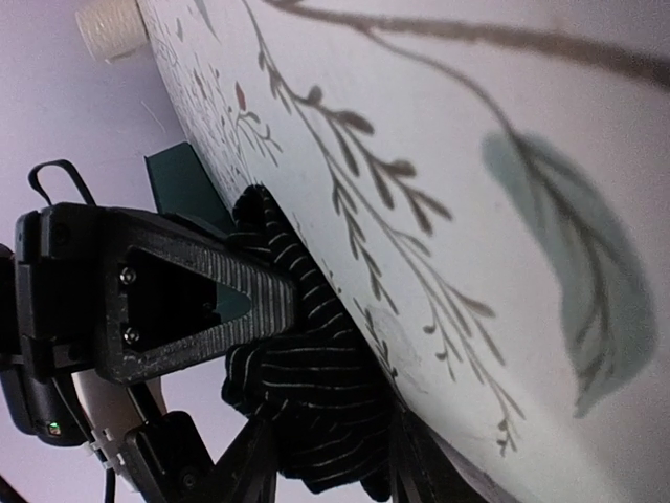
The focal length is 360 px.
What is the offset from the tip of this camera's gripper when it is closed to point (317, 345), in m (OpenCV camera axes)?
(-0.004, -0.025, 0.000)

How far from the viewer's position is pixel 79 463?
0.543 m

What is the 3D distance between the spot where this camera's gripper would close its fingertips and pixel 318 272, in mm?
45

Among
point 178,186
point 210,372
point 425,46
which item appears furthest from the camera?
point 210,372

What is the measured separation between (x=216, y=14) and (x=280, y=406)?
3.94 inches

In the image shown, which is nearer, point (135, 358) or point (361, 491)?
point (135, 358)

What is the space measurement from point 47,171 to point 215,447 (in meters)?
0.634

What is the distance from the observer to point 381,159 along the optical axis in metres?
0.041

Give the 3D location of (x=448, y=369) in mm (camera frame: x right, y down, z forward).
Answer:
(19, 20, 54)

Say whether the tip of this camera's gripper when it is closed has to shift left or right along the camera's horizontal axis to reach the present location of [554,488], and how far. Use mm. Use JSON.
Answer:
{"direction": "right", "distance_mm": 32}

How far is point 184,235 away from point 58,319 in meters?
0.059

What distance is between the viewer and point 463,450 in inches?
2.60

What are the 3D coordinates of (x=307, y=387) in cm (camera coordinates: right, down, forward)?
(-0.6, 3.7, 8.8)

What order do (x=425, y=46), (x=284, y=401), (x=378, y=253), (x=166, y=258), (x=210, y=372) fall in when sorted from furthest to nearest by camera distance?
(x=210, y=372)
(x=166, y=258)
(x=284, y=401)
(x=378, y=253)
(x=425, y=46)

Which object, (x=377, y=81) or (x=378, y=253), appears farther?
(x=378, y=253)

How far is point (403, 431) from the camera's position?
3.16 inches

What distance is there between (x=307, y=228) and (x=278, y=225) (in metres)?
0.016

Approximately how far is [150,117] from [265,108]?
0.690 metres

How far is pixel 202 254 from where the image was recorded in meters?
0.104

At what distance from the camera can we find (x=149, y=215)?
113mm

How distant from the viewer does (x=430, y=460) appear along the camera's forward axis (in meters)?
0.065

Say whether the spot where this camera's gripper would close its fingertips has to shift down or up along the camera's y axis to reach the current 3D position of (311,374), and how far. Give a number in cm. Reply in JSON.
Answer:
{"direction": "up", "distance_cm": 1.8}

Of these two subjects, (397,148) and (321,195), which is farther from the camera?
(321,195)

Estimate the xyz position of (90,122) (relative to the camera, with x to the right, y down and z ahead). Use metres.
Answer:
(-0.465, -0.239, 0.552)

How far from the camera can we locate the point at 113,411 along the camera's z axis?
128mm

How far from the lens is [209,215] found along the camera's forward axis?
16.68 inches

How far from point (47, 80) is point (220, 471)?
71.0 centimetres
